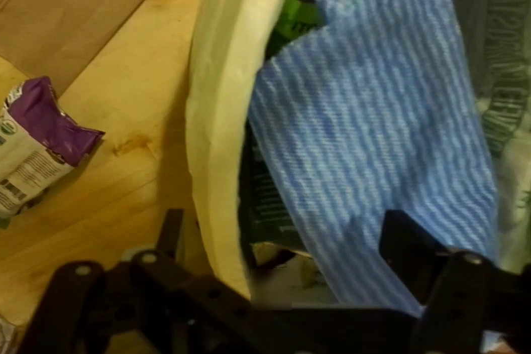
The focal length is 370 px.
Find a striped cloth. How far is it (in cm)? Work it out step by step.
Position in the image: (370, 125)
Endpoints: (273, 179), (481, 130)
Span in the image = sqrt((481 - 273)^2 + (179 - 130)^2) = 214 px
Real span ≈ 10.8 cm
Depth = focal length * real span / span in the image = 370 * 10.8 / 214 = 18.7 cm
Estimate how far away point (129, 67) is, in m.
0.35
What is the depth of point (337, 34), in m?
0.17
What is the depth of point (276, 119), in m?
0.17
